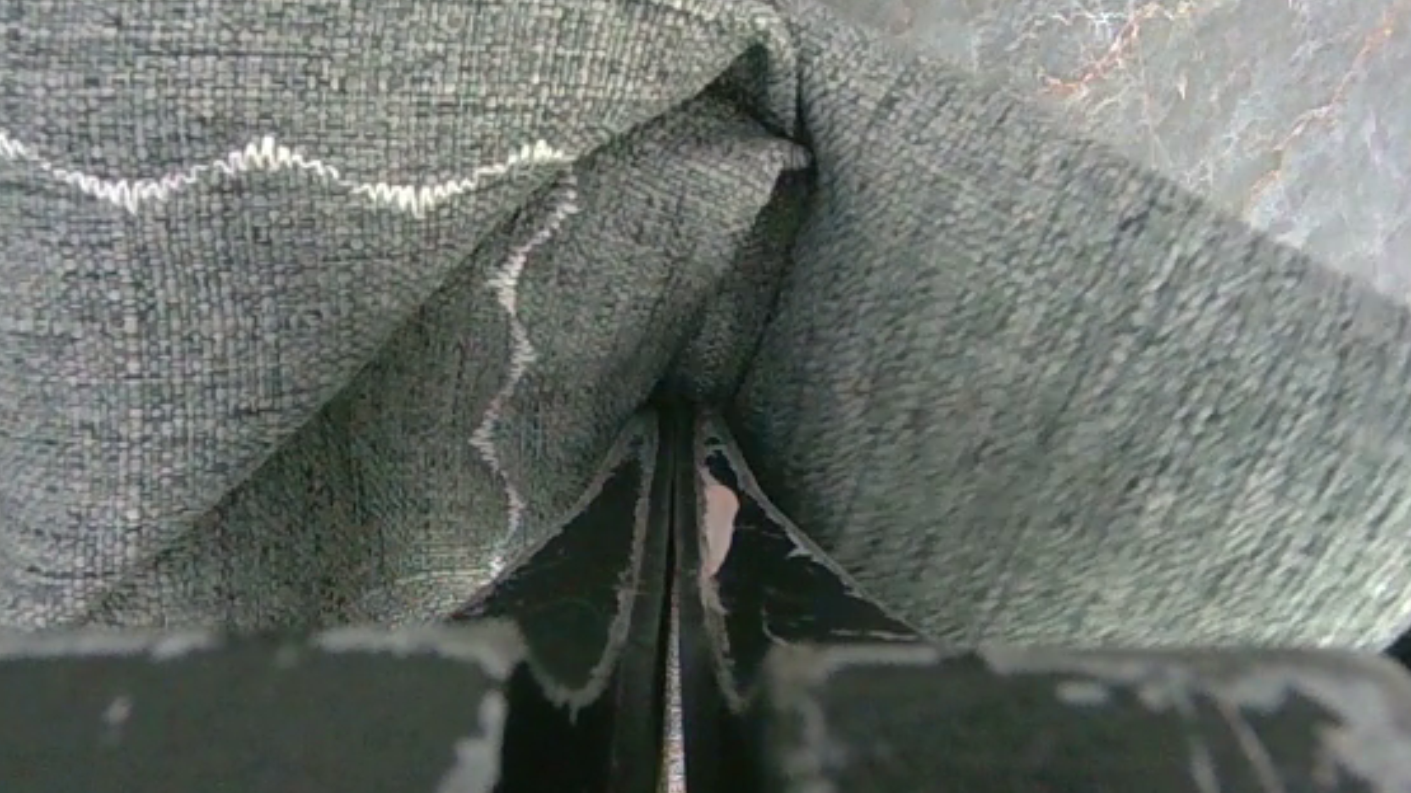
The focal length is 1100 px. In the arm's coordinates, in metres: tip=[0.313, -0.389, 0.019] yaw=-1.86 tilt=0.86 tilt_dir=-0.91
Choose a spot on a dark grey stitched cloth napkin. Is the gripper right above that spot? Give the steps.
Dark grey stitched cloth napkin: at (428, 176)
Where the gripper would land: (673, 432)
Gap right in the image ≈ -0.041 m
Gap up in the image ≈ 0.039 m
Image right, in the arm's axes = (cos(yaw), sin(yaw)) = (cos(-1.86), sin(-1.86)) = (-0.285, -0.958)
Image up, in the arm's axes = (-sin(yaw), cos(yaw)) = (0.958, -0.285)
Move = gap right × image right + gap up × image up = -0.041 × (-0.285, -0.958) + 0.039 × (0.958, -0.285) = (0.049, 0.028) m
Goal = tip + move = (0.313, -0.389) + (0.049, 0.028) = (0.362, -0.361) m
Distance to move = √(0.049² + 0.028²) = 0.056 m
Lined up (within 0.02 m)? 0.056 ≥ 0.02, so no
